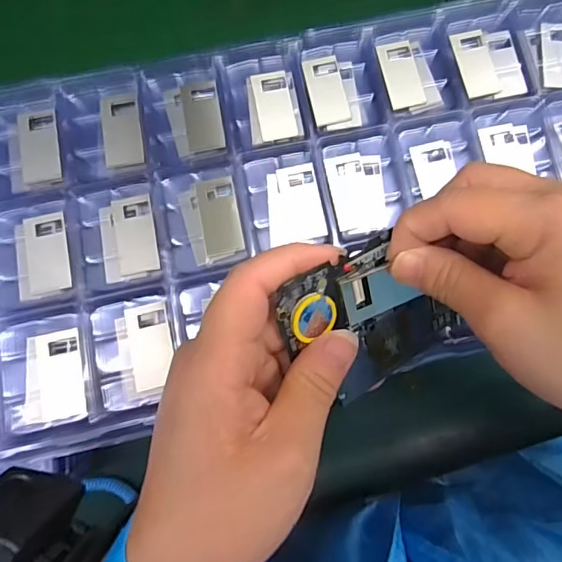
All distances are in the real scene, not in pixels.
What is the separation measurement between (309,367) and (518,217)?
9.4 centimetres

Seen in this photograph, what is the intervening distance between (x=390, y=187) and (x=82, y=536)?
0.706ft

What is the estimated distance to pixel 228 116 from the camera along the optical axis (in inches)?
11.08

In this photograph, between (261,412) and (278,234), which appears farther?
(278,234)

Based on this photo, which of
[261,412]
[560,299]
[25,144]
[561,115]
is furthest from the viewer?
[25,144]

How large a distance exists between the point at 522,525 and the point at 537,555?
1.49 inches

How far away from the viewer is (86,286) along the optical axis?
28.0 cm

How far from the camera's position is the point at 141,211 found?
0.932 feet

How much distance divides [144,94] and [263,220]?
0.105 m

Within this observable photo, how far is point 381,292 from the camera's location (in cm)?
20.9

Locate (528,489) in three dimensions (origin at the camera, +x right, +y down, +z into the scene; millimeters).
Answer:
(154, 126, 299)

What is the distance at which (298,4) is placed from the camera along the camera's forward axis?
394 millimetres

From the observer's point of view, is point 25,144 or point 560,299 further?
point 25,144

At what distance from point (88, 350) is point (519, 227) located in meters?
0.223

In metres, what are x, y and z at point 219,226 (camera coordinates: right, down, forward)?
(-0.034, -0.033, 0.280)

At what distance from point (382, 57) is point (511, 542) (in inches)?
10.44

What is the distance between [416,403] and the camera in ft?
1.222

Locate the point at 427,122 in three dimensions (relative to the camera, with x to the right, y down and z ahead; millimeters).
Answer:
(89, -97, 271)

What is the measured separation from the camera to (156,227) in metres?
0.278

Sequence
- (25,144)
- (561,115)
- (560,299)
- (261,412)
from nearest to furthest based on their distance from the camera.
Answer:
(560,299)
(261,412)
(561,115)
(25,144)

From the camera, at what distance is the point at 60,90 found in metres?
0.288

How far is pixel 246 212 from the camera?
0.901 feet
